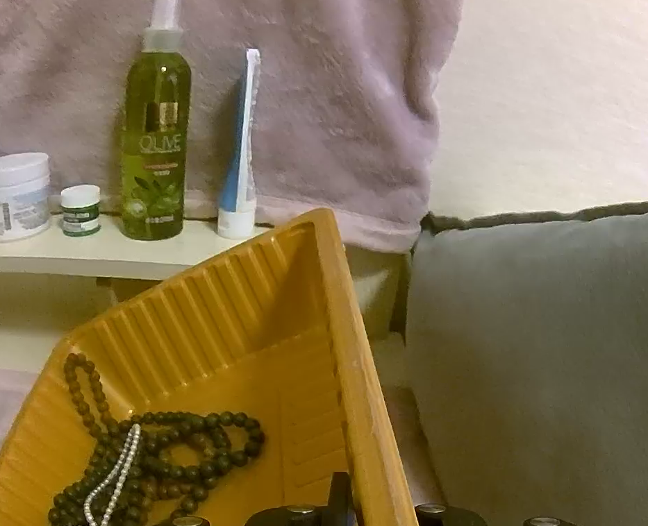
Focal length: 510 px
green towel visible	False.
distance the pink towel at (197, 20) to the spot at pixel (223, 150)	104 mm.
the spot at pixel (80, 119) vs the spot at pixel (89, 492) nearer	The spot at pixel (89, 492).
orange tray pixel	(385, 436)
